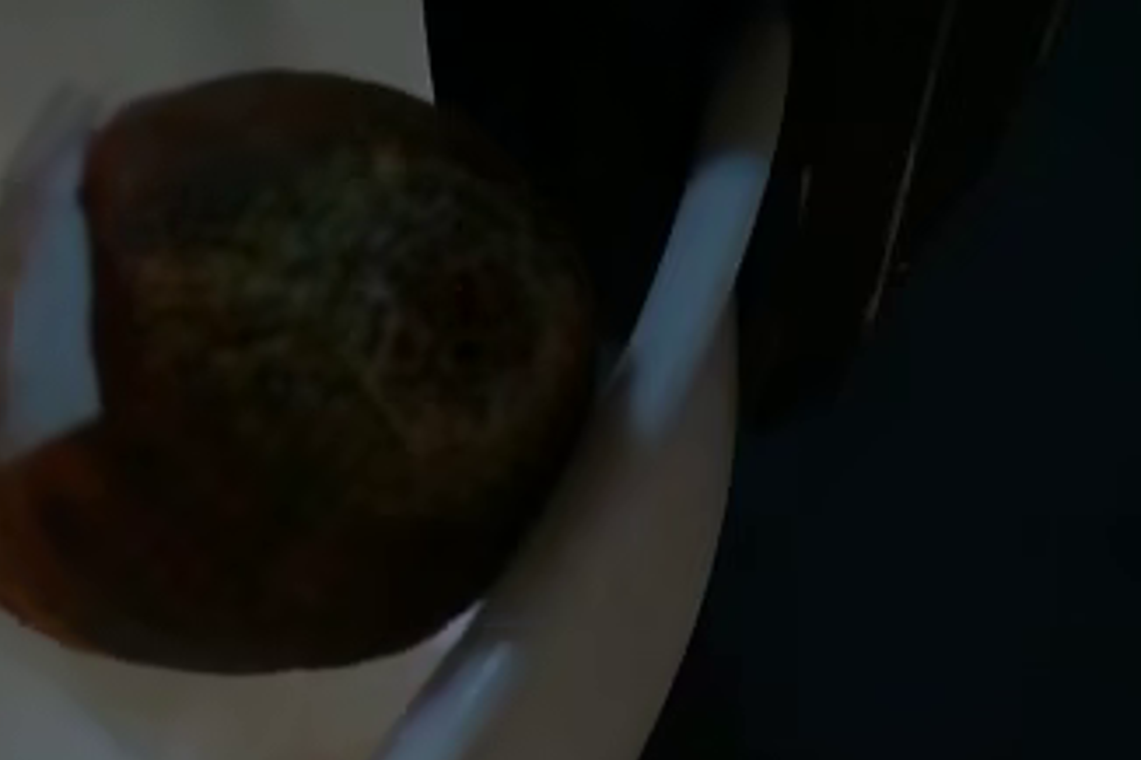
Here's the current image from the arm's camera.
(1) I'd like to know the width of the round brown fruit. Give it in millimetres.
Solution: Approx. 23 millimeters.
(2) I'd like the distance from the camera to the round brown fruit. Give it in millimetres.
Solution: Approx. 65 millimeters.
